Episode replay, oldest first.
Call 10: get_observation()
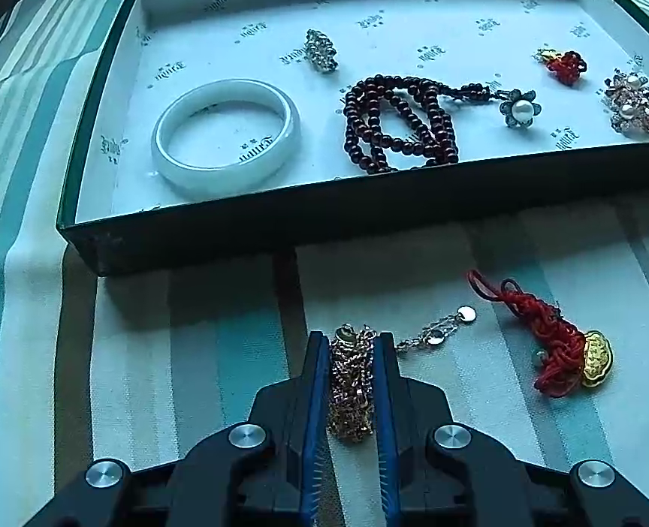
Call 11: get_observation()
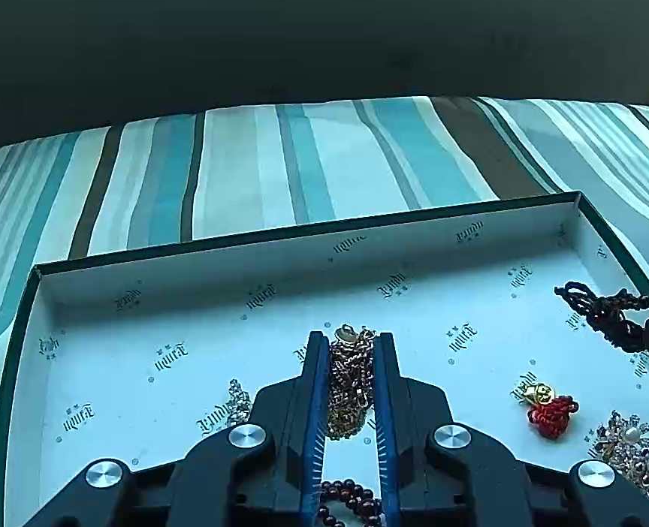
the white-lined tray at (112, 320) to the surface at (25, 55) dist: 53.2 centimeters
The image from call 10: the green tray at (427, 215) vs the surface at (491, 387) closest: the surface at (491, 387)
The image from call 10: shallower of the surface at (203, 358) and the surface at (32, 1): the surface at (203, 358)
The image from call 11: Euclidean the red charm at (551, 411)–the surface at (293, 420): 15.6 centimeters
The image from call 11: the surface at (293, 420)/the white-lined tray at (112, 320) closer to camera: the surface at (293, 420)
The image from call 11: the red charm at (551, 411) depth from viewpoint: 19.0 centimeters
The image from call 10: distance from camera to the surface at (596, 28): 26.3 centimeters
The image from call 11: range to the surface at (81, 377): 21.6 centimeters
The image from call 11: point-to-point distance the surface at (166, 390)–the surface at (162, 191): 17.3 centimeters
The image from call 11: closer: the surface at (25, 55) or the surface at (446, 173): the surface at (446, 173)
